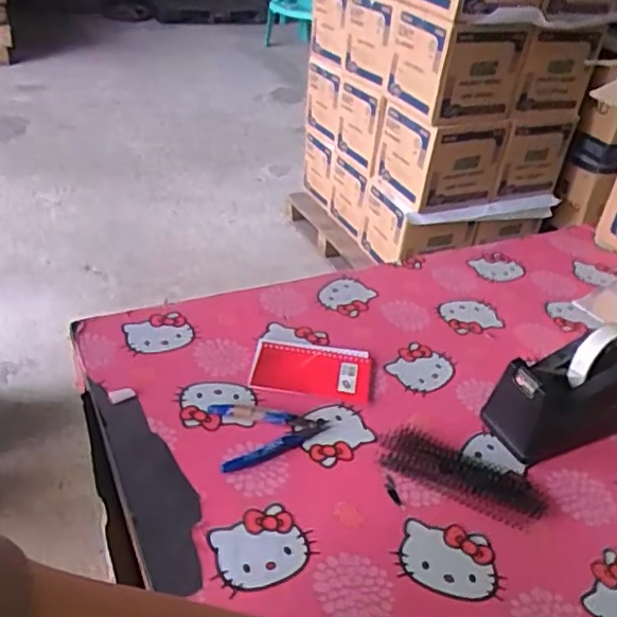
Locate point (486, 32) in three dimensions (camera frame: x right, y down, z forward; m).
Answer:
(0.557, -0.867, 2.052)

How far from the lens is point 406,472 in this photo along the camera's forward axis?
2.095ft

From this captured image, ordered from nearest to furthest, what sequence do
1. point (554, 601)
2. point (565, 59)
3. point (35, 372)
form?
point (554, 601) → point (35, 372) → point (565, 59)

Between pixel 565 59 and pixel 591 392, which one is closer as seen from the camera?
pixel 591 392

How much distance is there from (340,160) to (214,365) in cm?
218.2

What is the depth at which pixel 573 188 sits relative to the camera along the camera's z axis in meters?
2.60

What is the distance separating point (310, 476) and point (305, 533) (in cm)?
6.7

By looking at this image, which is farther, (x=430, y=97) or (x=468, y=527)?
(x=430, y=97)

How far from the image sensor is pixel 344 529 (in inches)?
22.84

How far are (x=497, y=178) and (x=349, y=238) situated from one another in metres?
0.66

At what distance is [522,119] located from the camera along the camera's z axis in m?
2.42

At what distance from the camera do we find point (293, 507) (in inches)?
23.44

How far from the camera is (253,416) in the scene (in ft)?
2.25

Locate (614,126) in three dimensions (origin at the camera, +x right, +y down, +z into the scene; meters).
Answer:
(1.136, -0.675, 2.429)

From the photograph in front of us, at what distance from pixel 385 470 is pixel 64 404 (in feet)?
4.81

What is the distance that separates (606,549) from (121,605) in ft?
1.57

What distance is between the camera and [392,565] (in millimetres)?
558

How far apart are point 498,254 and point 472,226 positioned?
1.43m

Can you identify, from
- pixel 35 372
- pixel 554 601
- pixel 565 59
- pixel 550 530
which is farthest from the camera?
pixel 565 59

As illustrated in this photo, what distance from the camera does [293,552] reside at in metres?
0.56

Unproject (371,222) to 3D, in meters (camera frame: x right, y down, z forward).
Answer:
(0.249, -0.341, 2.577)

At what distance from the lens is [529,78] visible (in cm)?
231.4

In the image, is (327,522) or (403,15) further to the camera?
(403,15)
